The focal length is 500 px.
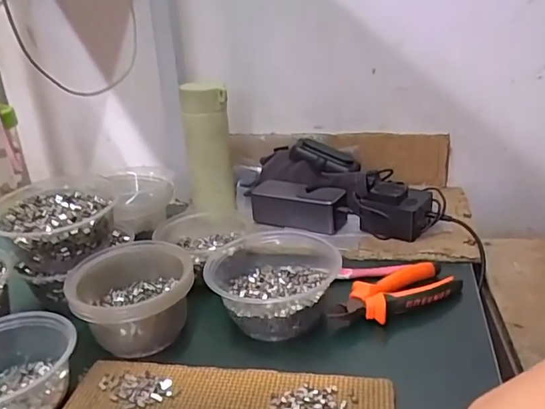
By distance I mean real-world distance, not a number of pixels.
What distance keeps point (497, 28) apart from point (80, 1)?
613mm

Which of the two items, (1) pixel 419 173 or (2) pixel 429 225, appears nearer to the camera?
(2) pixel 429 225

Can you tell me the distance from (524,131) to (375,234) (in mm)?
311

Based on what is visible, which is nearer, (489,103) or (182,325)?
(182,325)

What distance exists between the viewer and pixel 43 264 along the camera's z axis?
0.52 meters

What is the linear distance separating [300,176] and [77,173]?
0.45 metres

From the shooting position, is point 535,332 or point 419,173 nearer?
point 535,332

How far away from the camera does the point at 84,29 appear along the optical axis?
82.0 centimetres

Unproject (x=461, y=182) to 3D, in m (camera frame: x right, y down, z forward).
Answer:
(0.337, -0.039, 0.877)

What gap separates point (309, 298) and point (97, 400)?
20.1 cm

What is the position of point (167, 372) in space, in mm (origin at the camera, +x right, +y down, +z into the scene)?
(-93, 150, 445)

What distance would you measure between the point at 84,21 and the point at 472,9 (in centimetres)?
59.6

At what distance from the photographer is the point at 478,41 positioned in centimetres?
60.7

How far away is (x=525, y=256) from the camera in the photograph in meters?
0.62

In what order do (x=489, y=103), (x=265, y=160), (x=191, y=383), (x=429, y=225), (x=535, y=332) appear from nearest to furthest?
(x=191, y=383), (x=535, y=332), (x=429, y=225), (x=489, y=103), (x=265, y=160)

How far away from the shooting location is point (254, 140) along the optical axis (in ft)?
2.67

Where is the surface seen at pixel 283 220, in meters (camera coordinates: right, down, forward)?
(0.015, 0.021, 0.679)

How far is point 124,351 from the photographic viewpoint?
1.562ft

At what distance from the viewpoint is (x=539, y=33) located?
1.976 feet

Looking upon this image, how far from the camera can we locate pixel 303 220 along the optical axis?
662 millimetres

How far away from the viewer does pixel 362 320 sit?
491mm

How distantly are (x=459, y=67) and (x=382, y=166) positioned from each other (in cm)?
19.2

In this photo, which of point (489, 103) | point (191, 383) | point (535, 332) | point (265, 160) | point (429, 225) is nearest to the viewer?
point (191, 383)
